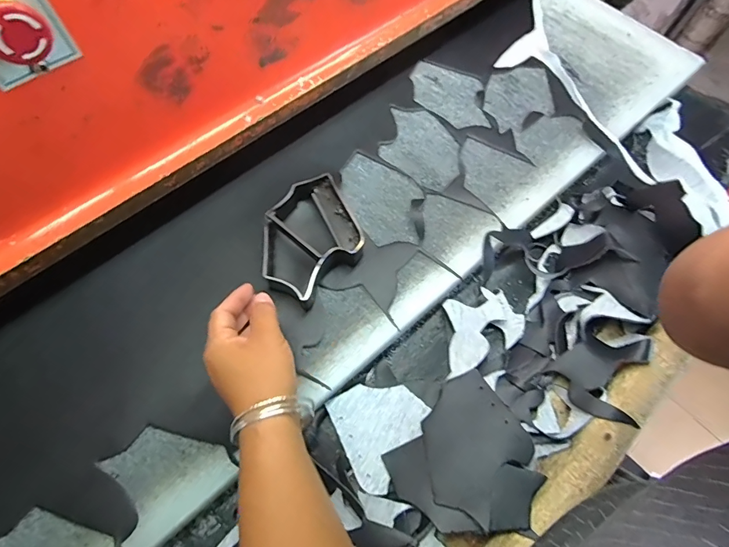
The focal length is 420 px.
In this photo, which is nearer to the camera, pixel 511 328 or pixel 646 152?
pixel 511 328

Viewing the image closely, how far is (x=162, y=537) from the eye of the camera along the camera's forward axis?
35.4 centimetres

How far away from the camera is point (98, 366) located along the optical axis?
1.338ft

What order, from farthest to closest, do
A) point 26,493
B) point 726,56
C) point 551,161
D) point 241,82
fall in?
point 726,56 > point 551,161 > point 241,82 > point 26,493

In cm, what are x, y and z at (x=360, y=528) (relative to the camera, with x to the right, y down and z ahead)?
(-0.3, 22.5, 36.8)

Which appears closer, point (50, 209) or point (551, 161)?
point (50, 209)

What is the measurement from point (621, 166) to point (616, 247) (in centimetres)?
16.1

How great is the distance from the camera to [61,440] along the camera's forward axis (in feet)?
1.243

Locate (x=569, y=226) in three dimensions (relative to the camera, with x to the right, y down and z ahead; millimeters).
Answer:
(258, -59, 523)

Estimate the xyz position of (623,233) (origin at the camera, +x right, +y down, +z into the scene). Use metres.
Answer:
(0.312, -0.048, 0.501)

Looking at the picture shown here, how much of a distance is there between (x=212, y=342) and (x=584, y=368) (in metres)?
0.360

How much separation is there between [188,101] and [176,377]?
277mm

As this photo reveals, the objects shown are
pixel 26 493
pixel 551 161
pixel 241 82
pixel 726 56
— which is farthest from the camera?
pixel 726 56

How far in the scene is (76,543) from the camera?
0.347 m

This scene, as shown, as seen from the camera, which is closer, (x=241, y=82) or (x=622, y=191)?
(x=241, y=82)

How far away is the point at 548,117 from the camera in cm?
58.4

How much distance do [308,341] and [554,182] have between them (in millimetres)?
372

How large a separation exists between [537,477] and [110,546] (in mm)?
372

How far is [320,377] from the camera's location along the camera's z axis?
1.353ft

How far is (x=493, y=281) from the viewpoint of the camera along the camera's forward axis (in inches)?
19.91

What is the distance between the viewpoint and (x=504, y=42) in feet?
2.830

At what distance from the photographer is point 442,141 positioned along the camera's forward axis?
1.824 ft

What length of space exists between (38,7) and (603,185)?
620mm
